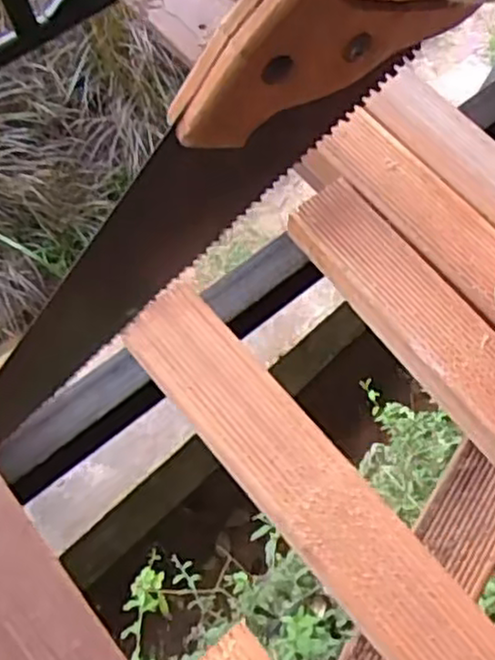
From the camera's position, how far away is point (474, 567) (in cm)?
54.9

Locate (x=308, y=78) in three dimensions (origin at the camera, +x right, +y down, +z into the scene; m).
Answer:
(0.024, -0.097, 0.258)

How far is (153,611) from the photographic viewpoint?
229.6cm

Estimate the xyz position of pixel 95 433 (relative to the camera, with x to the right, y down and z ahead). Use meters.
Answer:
(-0.161, 0.110, 0.780)

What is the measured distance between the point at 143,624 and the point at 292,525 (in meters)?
1.93

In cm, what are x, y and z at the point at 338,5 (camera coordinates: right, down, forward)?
(3.2, -11.3, 23.1)

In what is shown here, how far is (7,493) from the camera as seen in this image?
0.66m

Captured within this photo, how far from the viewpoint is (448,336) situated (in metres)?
0.57

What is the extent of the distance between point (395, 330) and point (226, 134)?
350 millimetres

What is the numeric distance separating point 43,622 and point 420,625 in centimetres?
30.5

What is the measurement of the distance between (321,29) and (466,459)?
44.0cm

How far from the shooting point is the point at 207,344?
1.861ft

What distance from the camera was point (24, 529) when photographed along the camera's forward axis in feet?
2.09

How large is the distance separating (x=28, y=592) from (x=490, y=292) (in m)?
0.46

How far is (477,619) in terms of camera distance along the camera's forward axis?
486 mm

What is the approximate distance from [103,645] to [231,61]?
1.663ft

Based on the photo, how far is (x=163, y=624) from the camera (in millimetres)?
2287

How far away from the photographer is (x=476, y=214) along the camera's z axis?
62.0 cm
